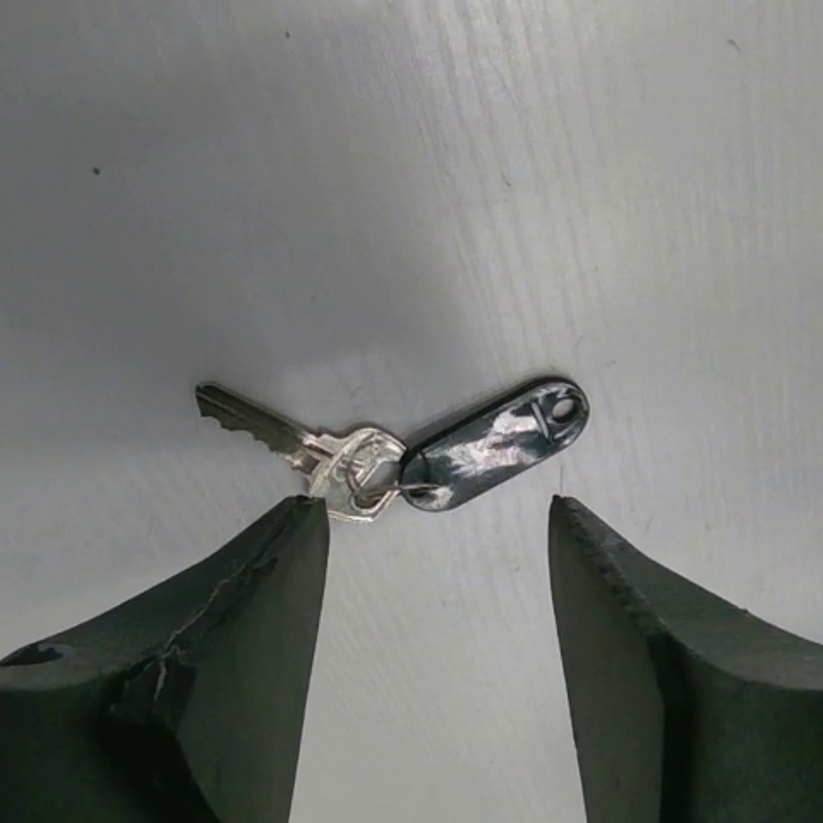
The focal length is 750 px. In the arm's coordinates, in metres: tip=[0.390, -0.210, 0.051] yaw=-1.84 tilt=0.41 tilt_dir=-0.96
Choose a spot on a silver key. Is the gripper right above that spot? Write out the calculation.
Silver key: pixel (335, 462)
Where the gripper would land: (403, 430)
Offset right in the picture ~ -0.017 m
Offset up in the picture ~ -0.006 m
Picture right, in the arm's axes = (cos(yaw), sin(yaw)) = (cos(-1.84), sin(-1.84)) = (-0.266, -0.964)
Picture up, in the arm's axes = (-sin(yaw), cos(yaw)) = (0.964, -0.266)
Move = offset right * picture right + offset up * picture up = -0.017 * (-0.266, -0.964) + (-0.006) * (0.964, -0.266) = (-0.001, 0.018) m
New position = tip + move = (0.390, -0.210) + (-0.001, 0.018) = (0.389, -0.192) m
Length of the move = sqrt((-0.001)**2 + 0.018**2) = 0.018 m
Lined up (within 0.02 m)? 0.018 < 0.02, so yes
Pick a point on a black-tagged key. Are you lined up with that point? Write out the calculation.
Black-tagged key: pixel (501, 438)
Where the gripper would land: (403, 430)
Offset right in the picture ~ 0.023 m
Offset up in the picture ~ -0.004 m
Picture right, in the arm's axes = (cos(yaw), sin(yaw)) = (cos(-1.84), sin(-1.84)) = (-0.266, -0.964)
Picture up, in the arm's axes = (-sin(yaw), cos(yaw)) = (0.964, -0.266)
Move = offset right * picture right + offset up * picture up = 0.023 * (-0.266, -0.964) + (-0.004) * (0.964, -0.266) = (-0.010, -0.021) m
New position = tip + move = (0.390, -0.210) + (-0.010, -0.021) = (0.380, -0.231) m
Length of the move = sqrt((-0.010)**2 + (-0.021)**2) = 0.023 m
Lined up (within 0.02 m)? 0.023 >= 0.02, so no
